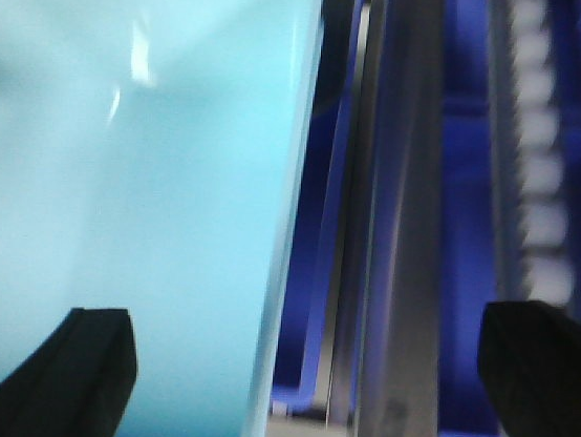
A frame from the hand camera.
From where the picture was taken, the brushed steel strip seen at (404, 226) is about 28.8 cm away.
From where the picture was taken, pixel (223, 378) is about 25.4 cm away.
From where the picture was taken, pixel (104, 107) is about 30.1 cm away.
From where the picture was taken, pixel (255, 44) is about 26.7 cm away.
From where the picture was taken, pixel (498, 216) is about 32.2 cm away.
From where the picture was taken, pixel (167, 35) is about 26.7 cm away.
